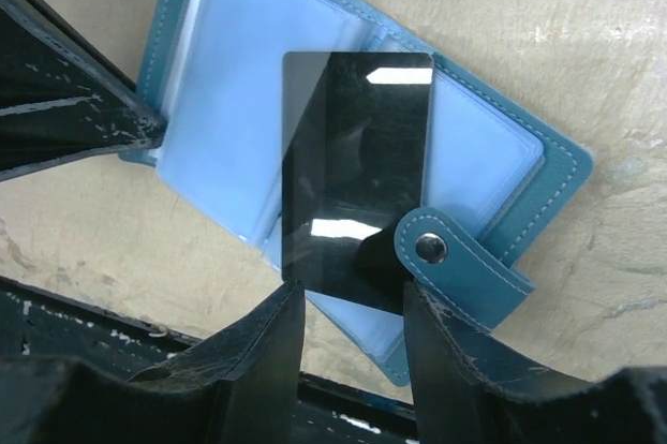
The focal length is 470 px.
The real-world length of the black credit card comes to approximately 3.3 inches.
The distance between the lens and the black credit card is 5.8 inches.
Relative to the camera, the silver snap button sits at a depth of 5.5 inches.
